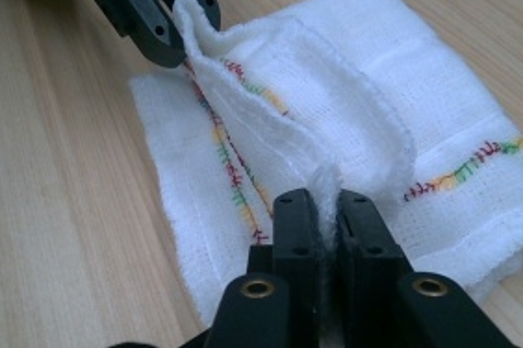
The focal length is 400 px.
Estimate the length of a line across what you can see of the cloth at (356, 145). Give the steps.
Real size ≈ 13.1 cm
Edges: (156, 165), (518, 129)
Size in the image = √((518 − 156)² + (165 − 129)²) = 364 px
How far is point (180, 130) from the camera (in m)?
0.156
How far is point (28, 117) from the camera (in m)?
0.176
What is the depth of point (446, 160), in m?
0.135
